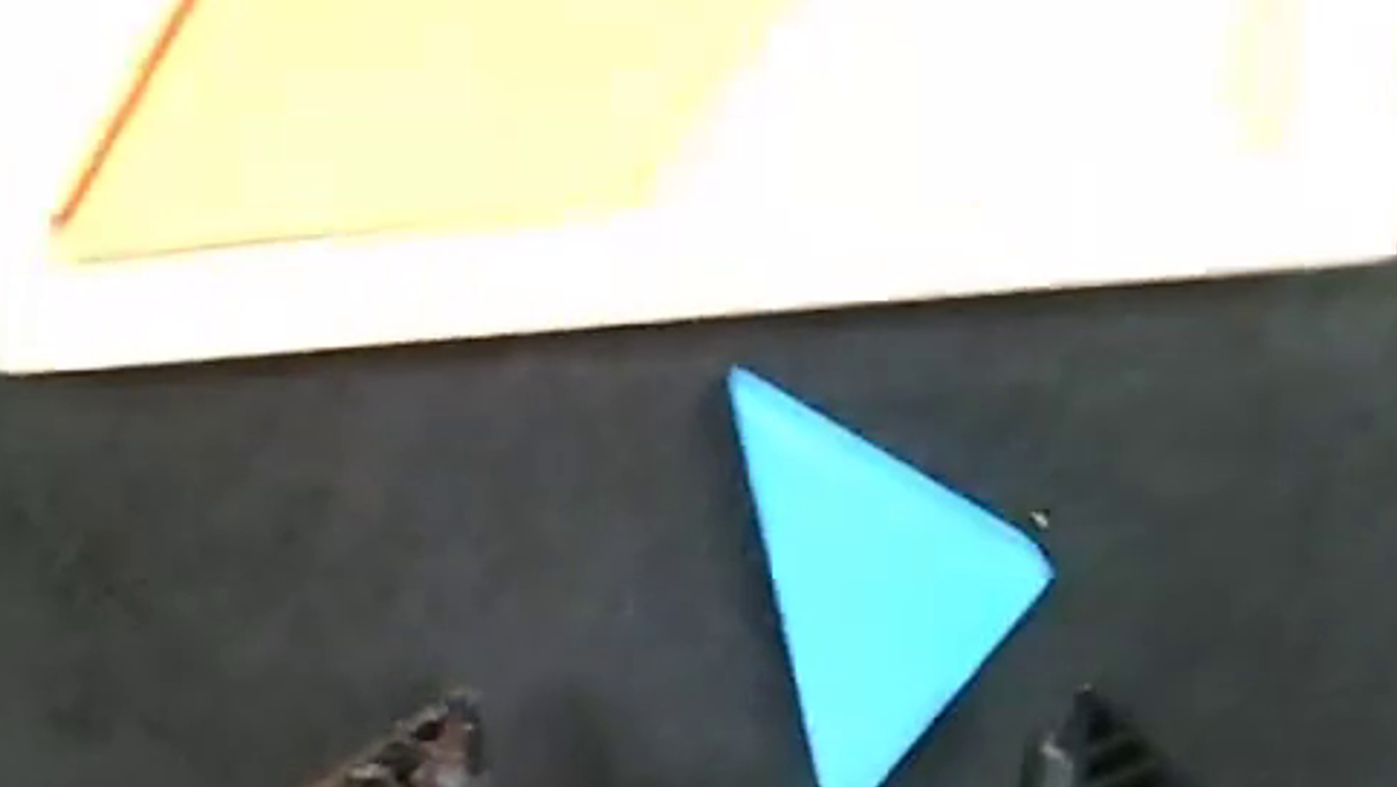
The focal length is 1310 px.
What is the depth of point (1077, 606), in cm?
13.7
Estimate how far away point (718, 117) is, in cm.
11.3
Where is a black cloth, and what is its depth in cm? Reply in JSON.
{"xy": [21, 629], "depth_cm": 14.2}
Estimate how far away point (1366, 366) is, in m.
0.124
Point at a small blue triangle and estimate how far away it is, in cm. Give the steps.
Position in the image: (903, 580)
Endpoints: (776, 601), (1029, 543)
Span in the image = √((1029 − 776)² + (601 − 543)²) = 260 px
True span ≈ 2.5 cm
Depth = focal length × true span / span in the image = 1310 × 2.5 / 260 = 12.6 cm
